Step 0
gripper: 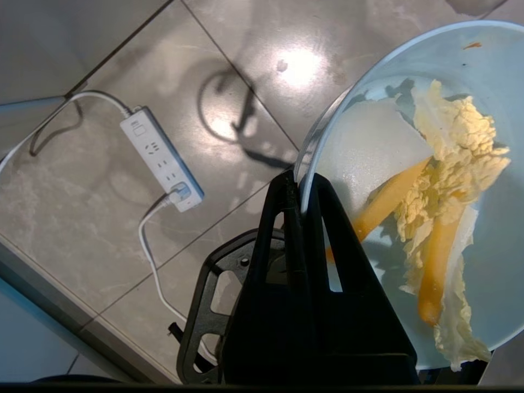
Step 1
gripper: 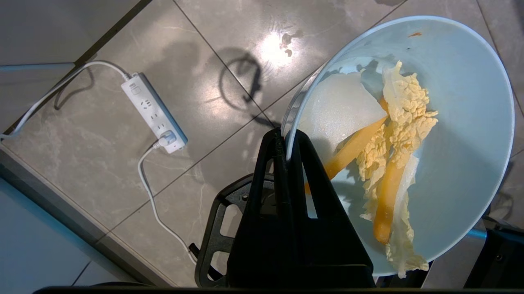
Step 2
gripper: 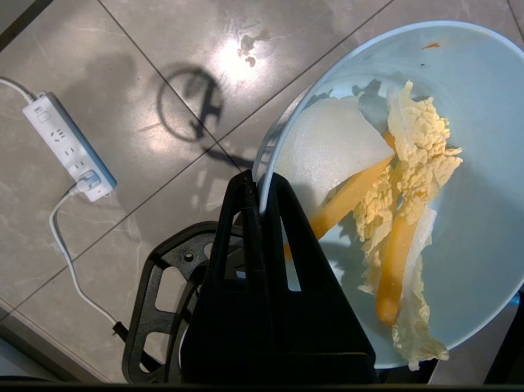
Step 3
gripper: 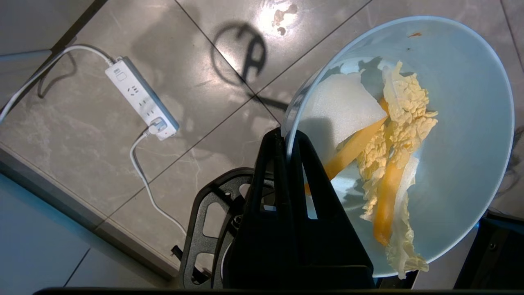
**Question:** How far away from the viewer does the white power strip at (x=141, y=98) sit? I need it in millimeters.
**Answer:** 666 millimeters

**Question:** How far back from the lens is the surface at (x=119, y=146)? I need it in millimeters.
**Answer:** 749 millimeters

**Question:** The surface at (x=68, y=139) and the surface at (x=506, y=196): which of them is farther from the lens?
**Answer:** the surface at (x=506, y=196)

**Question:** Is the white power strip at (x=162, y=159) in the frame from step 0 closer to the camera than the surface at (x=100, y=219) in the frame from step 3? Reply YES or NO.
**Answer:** YES

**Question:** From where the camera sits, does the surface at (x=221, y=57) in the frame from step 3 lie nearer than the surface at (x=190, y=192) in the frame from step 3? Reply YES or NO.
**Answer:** YES

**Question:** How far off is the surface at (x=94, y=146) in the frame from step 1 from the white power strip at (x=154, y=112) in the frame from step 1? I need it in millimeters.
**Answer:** 216 millimeters

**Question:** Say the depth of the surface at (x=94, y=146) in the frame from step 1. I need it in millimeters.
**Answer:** 747 millimeters

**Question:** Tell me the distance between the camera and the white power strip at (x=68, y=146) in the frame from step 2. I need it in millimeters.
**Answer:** 649 millimeters

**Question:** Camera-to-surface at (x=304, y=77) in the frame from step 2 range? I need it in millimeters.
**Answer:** 719 millimeters

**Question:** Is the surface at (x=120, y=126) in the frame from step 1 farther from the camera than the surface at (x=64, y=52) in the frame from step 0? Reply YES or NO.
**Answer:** YES

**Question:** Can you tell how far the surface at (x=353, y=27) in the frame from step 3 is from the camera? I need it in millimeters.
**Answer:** 659 millimeters

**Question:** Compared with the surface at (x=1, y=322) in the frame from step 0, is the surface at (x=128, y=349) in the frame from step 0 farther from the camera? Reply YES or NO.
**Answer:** YES

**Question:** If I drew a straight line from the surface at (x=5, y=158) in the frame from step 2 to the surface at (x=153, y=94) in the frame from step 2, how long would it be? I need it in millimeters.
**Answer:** 325 millimeters

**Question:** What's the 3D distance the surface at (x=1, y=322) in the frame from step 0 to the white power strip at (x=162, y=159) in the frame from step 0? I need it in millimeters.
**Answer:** 439 millimeters

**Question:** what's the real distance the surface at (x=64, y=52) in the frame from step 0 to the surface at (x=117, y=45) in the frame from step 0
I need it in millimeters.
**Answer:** 171 millimeters

